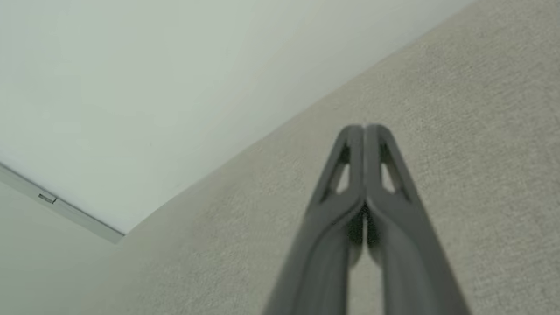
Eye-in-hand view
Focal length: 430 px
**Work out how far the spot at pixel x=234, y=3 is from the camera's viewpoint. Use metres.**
0.670 metres, roughly.

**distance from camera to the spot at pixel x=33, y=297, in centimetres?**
Maybe 111.6 centimetres.

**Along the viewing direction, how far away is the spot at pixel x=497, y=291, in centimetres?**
I'd estimate 20.1 centimetres.

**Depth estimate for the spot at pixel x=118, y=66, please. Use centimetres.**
It's roughly 81.4 centimetres from the lens.

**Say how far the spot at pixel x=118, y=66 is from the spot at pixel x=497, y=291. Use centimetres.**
~76.5 centimetres

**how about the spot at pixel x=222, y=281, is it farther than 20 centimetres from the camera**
yes

